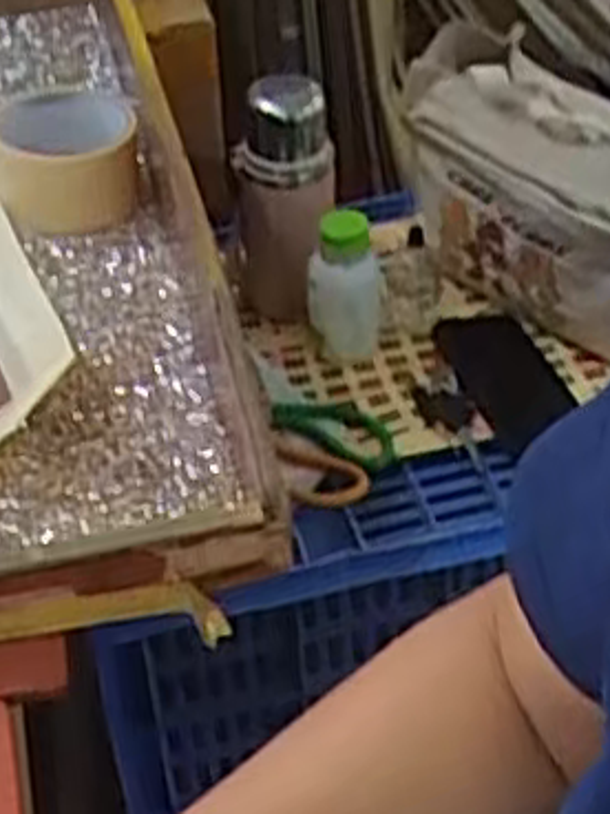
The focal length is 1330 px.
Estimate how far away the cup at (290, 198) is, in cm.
108.8
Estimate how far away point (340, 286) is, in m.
1.044
